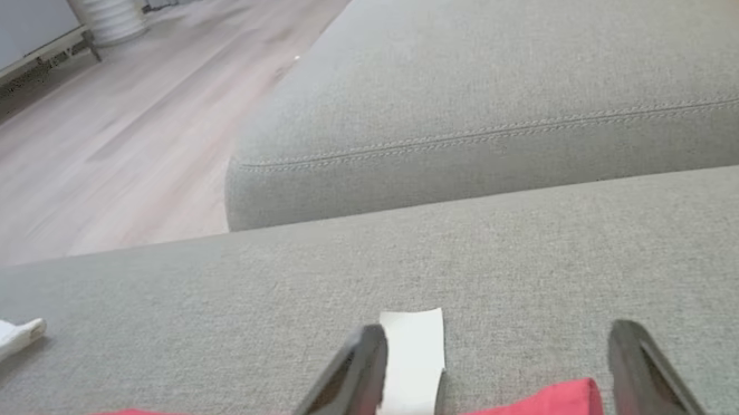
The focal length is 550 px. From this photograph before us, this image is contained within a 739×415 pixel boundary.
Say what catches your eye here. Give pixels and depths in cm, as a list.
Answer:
- small white tag (414, 364): 19.9 cm

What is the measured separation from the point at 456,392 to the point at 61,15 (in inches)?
125.72

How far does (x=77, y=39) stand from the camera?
117.95 inches

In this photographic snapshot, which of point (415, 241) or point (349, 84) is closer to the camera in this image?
point (415, 241)

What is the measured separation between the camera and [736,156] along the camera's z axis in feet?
1.347

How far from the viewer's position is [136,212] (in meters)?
1.423

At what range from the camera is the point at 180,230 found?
1.274 meters

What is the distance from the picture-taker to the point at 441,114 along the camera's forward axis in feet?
1.642

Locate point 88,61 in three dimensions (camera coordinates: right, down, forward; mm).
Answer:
(-1349, -693, 3165)

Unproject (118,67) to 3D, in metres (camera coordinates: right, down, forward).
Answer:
(-1.092, -0.606, 2.854)

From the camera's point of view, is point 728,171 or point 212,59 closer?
point 728,171

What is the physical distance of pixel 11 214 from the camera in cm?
164.2

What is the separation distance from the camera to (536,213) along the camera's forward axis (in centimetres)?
28.5

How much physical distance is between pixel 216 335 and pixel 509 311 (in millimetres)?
132

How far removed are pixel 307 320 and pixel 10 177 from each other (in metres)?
1.978

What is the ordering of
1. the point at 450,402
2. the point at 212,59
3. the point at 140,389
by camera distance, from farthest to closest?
1. the point at 212,59
2. the point at 140,389
3. the point at 450,402

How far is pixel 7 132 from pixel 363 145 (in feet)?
7.615

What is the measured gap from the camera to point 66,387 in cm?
25.8
